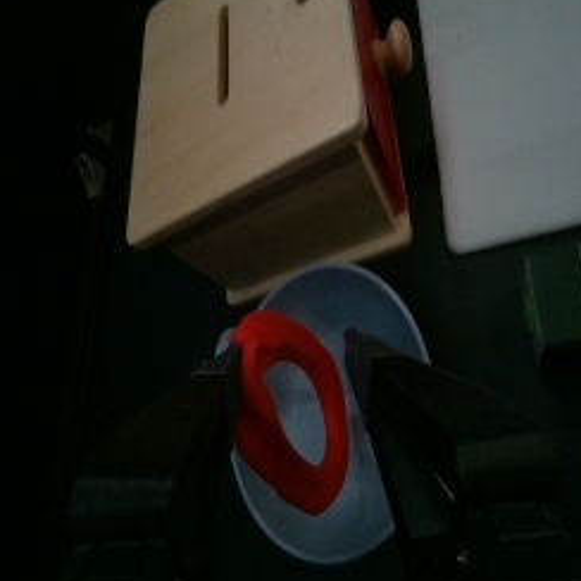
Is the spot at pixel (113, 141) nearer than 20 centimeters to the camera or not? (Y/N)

N

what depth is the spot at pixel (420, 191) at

26.0 centimeters

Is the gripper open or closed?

The gripper is partly open, with a gap between its fingers.

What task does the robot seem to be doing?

Moving a red ring into or out of a bowl

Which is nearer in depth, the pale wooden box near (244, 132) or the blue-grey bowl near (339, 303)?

the pale wooden box

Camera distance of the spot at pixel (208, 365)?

12.2 centimeters

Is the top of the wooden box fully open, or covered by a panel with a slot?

It is covered by a wooden panel with a slot in it.

